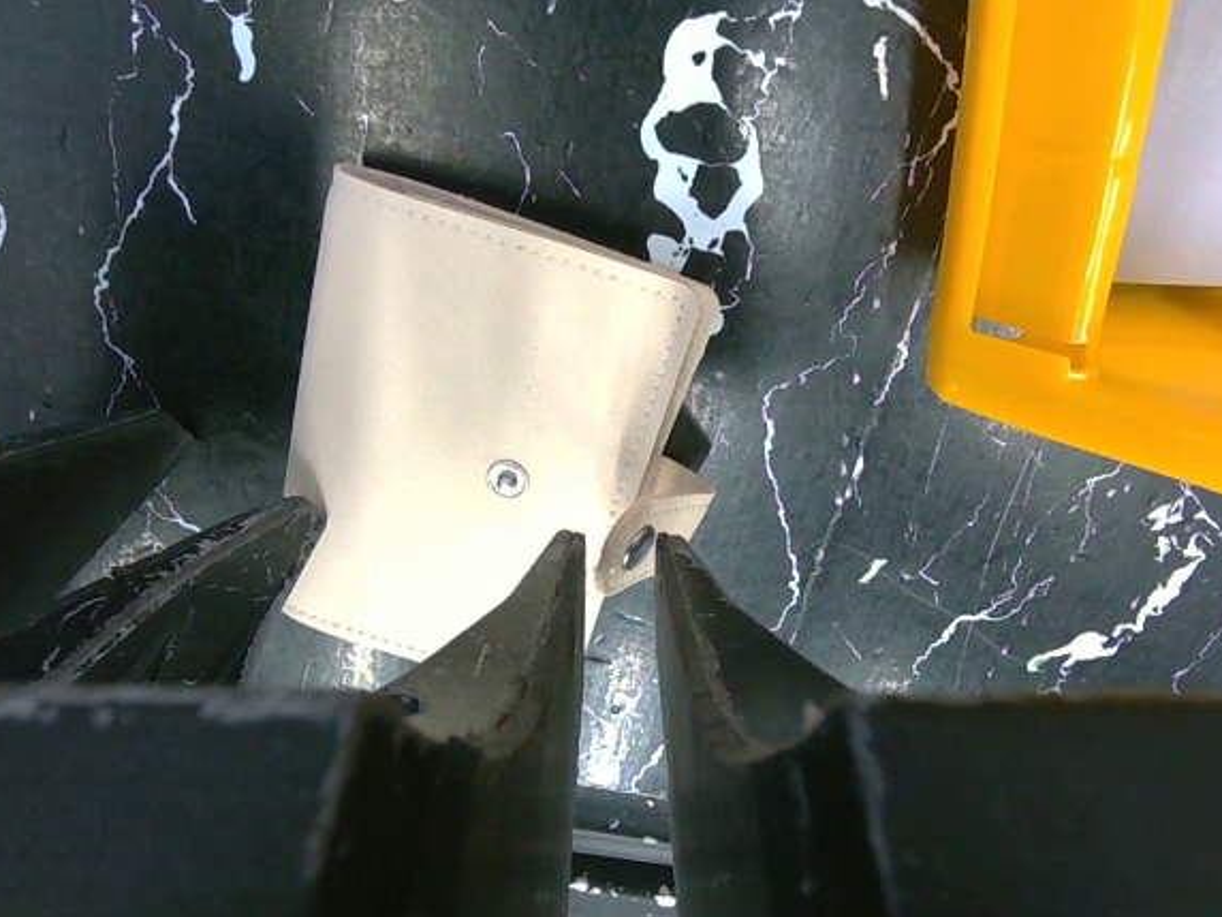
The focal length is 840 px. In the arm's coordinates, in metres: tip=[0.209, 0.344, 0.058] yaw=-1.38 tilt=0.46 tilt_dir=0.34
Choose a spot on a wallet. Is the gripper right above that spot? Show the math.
Wallet: pixel (498, 366)
Where the gripper would land: (631, 499)
Error right in the image ≈ -0.026 m
Error up in the image ≈ 0.026 m
Image right, in the arm's axes = (cos(yaw), sin(yaw)) = (cos(-1.38), sin(-1.38)) = (0.190, -0.982)
Image up, in the arm's axes = (-sin(yaw), cos(yaw)) = (0.982, 0.190)
Move = error right × image right + error up × image up = -0.026 × (0.190, -0.982) + 0.026 × (0.982, 0.190) = (0.021, 0.030) m
Target = tip + move = (0.209, 0.344) + (0.021, 0.030) = (0.230, 0.374) m
Length of the move = √(0.021² + 0.030²) = 0.037 m
Lined up (within 0.02 m)? 0.037 ≥ 0.02, so no
